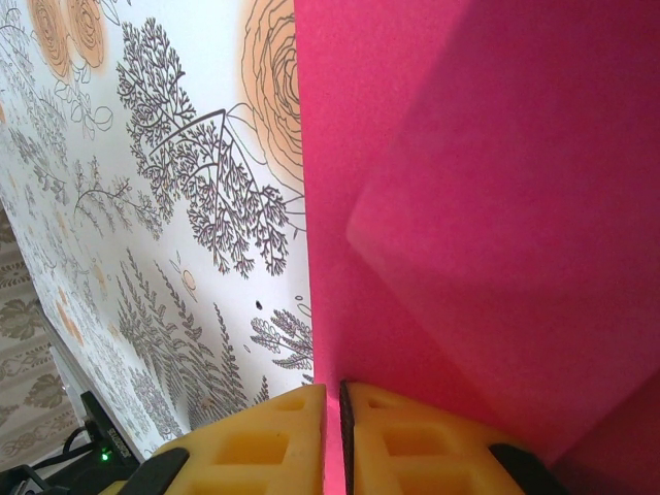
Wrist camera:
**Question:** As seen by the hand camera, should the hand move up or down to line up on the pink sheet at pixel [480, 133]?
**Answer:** up

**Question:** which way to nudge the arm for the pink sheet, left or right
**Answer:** right

